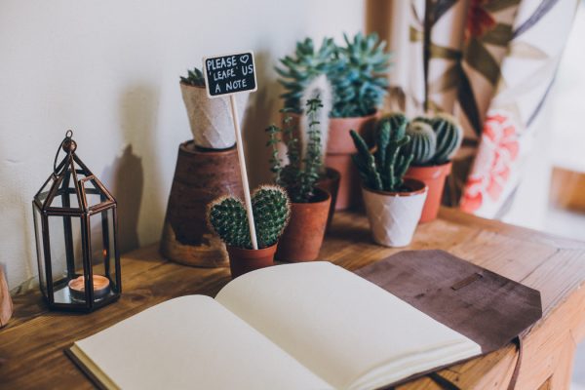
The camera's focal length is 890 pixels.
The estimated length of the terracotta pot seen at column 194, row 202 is 12.1 cm.
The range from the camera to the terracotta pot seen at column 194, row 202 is 91.7 cm.
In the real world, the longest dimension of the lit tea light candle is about 3.9 cm.
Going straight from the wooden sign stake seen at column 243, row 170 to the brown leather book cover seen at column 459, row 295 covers 24.7 cm.
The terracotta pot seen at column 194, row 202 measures 7.7 cm across.
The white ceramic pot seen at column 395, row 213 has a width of 7.4 cm.
